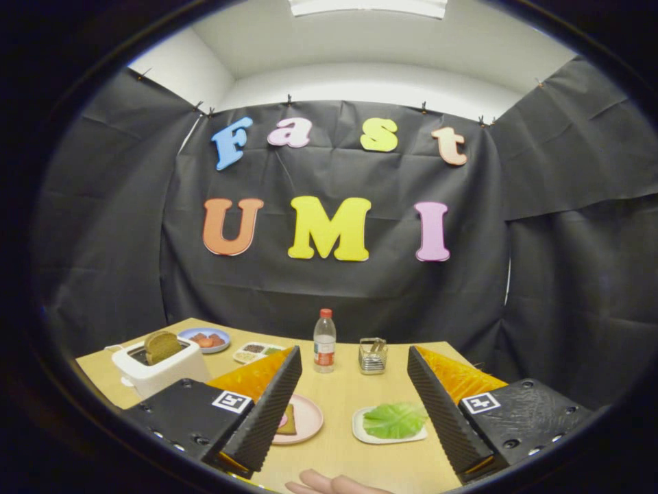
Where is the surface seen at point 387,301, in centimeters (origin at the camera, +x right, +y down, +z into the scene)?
(25.2, 27.5, 91.7)

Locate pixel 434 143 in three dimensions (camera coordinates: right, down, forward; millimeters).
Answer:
(532, -640, 953)

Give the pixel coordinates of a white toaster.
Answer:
(159, 374)

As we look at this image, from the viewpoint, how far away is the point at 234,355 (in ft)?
1.894

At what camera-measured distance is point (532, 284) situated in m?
0.644

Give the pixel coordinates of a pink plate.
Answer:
[307,416]

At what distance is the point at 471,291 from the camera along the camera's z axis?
861 mm

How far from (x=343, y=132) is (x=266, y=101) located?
633mm

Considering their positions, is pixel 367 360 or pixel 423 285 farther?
pixel 423 285

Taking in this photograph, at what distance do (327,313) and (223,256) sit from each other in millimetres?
654

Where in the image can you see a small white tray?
[361,429]

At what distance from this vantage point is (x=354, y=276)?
94.5 cm

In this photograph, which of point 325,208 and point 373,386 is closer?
point 373,386

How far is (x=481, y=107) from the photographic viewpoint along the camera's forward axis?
916 mm

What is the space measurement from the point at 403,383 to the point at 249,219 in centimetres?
96.4

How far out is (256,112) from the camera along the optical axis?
40.80 inches

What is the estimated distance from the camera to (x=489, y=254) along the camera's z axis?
850mm

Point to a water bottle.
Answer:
(324, 341)

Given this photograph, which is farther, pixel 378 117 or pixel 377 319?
pixel 378 117

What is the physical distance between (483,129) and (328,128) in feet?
3.048

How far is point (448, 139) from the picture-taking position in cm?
93.4

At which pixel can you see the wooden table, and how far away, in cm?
[344,391], 45.4 cm

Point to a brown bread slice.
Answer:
[162,345]
